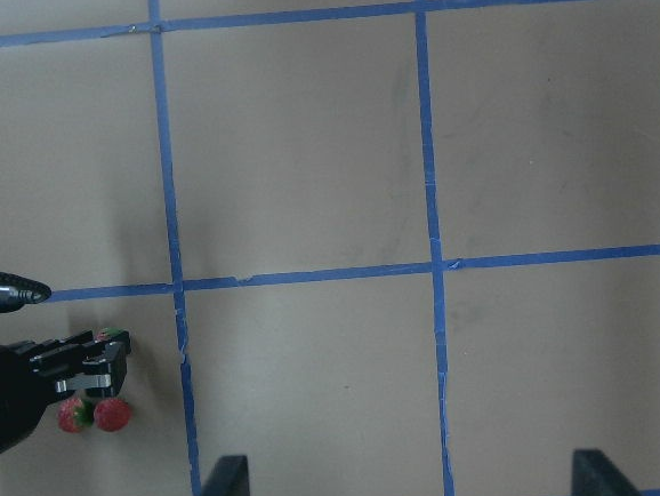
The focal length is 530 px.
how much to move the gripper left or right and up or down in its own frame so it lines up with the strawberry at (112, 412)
left by 9.7 inches and down by 4.0 inches

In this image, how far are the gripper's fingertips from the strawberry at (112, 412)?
16.0 inches

